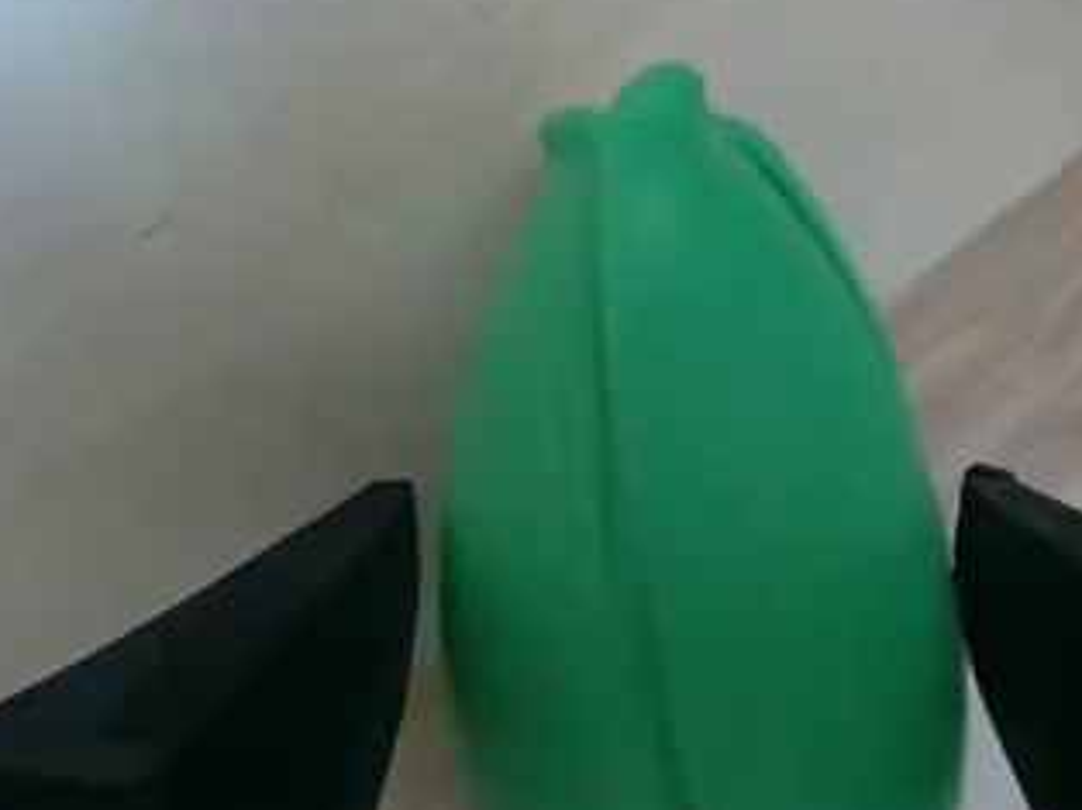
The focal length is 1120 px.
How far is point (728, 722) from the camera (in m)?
0.095
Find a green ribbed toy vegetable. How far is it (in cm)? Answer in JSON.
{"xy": [697, 611], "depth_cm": 9.4}
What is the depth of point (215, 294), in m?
0.111
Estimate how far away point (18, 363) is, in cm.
10.6
